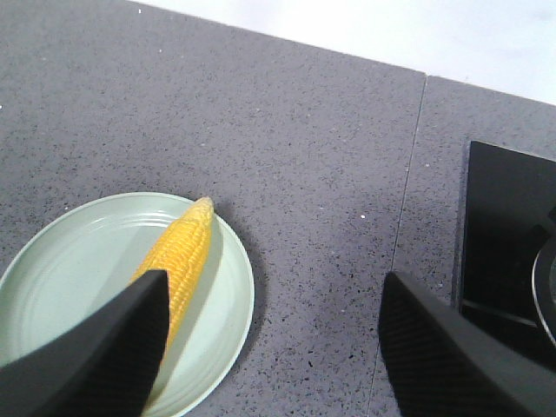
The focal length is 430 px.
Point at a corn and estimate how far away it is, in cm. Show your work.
Pixel: (180, 251)
Opposite edges: (146, 256), (198, 278)
Size in pixels = sqrt((198 - 146)^2 + (278 - 256)^2) = 56 px
Physical size ≈ 4.3 cm
Distance from the camera = focal length * physical size / size in pixels = 430 * 4.3 / 56 = 33.0 cm
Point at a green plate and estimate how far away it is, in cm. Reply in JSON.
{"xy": [82, 260], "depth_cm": 37.0}
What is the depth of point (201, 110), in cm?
49.8
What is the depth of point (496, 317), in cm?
36.9
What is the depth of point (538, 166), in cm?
47.3
